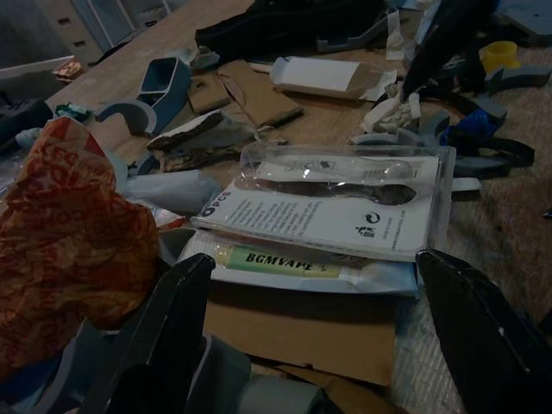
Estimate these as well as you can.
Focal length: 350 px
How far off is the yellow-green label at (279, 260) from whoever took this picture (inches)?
7.4
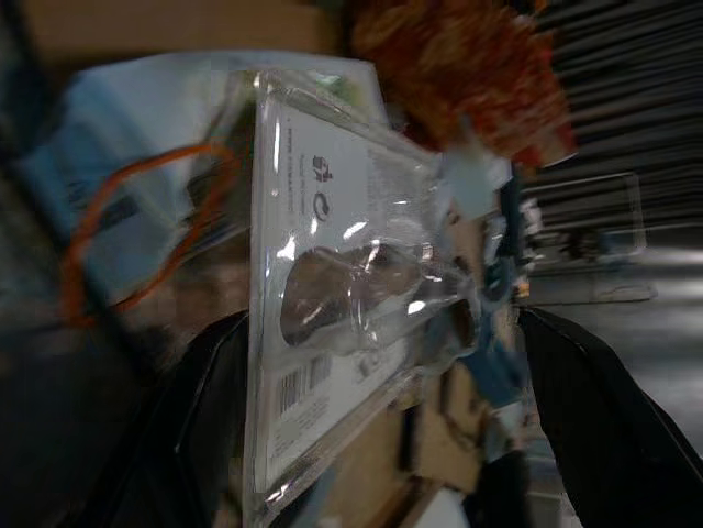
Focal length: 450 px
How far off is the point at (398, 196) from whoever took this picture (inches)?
7.3
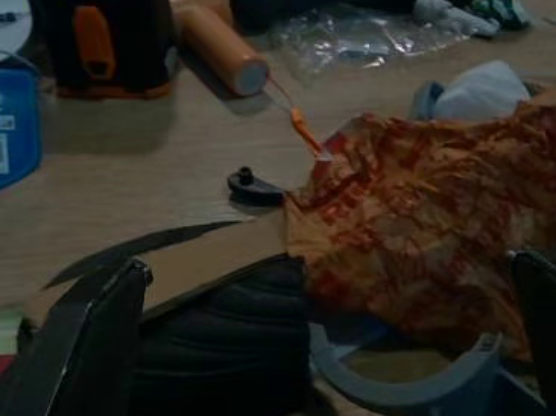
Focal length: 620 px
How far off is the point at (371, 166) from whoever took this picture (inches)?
11.3
